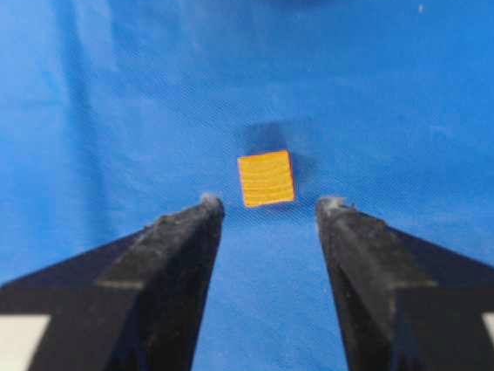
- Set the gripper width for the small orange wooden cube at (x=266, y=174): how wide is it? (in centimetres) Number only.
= 2.5
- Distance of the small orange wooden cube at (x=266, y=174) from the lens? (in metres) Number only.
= 0.277
